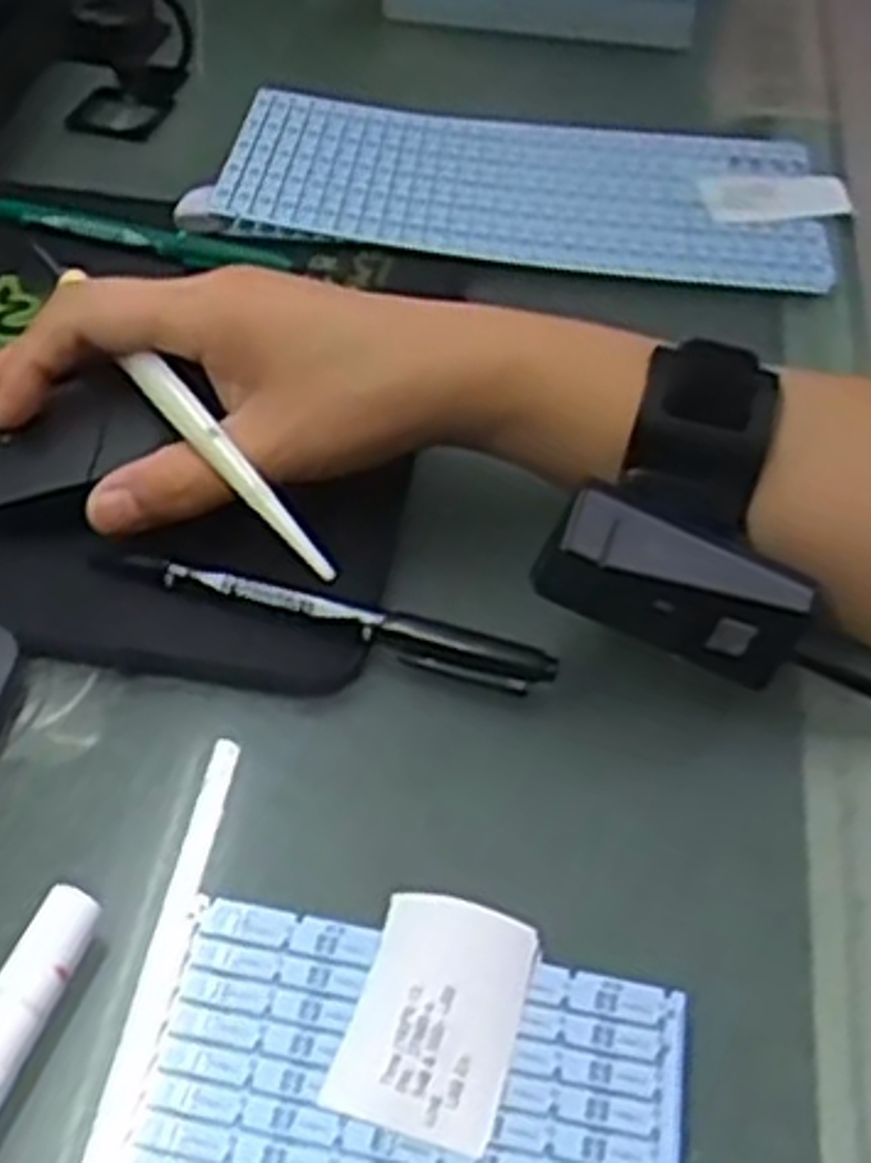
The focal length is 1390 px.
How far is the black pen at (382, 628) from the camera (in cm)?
39.6
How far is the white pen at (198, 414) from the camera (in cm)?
40.3
